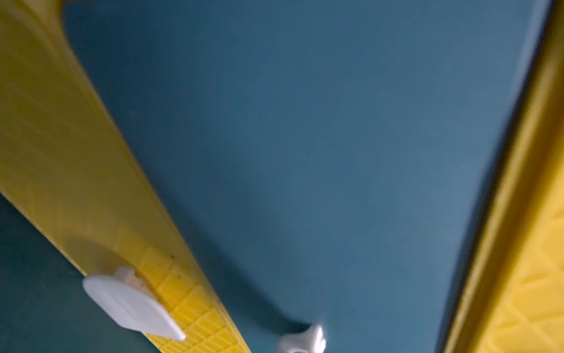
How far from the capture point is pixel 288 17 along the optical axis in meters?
0.045

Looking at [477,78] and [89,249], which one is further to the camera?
[89,249]

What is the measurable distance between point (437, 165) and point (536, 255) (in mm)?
23

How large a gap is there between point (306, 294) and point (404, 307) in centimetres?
2.9

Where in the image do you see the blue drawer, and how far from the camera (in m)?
[320, 114], 0.050 m

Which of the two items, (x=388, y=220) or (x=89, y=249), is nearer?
(x=388, y=220)

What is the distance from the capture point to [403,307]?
0.254 ft

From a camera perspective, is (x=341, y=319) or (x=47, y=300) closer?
(x=341, y=319)

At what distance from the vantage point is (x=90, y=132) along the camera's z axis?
7.4 cm

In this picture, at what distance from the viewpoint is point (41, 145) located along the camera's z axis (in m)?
0.085

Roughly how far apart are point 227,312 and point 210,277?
0.069 feet

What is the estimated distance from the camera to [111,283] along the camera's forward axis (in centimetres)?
11.6

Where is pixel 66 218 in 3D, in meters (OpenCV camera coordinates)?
(-0.075, 0.014, 0.109)

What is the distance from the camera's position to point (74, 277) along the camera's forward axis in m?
0.136

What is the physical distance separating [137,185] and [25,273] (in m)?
0.074

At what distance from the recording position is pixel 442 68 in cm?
4.2

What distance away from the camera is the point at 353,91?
1.85 inches

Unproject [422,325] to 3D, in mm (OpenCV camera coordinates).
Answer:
(39, 39, 78)
